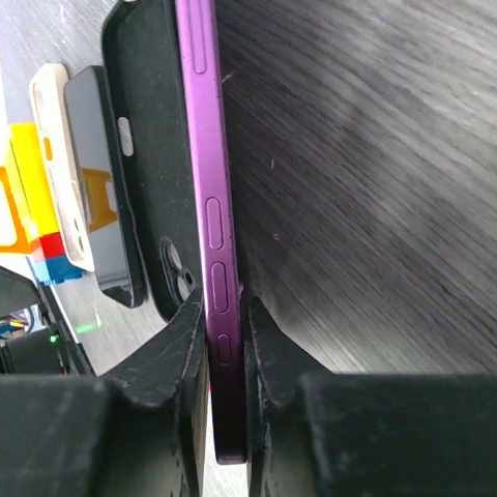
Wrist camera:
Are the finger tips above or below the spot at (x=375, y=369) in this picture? In the picture, the finger tips are above the spot at (x=375, y=369).
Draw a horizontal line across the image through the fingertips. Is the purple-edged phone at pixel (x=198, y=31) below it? No.
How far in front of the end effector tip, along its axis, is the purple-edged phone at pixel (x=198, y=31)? Close to 0.7 in.
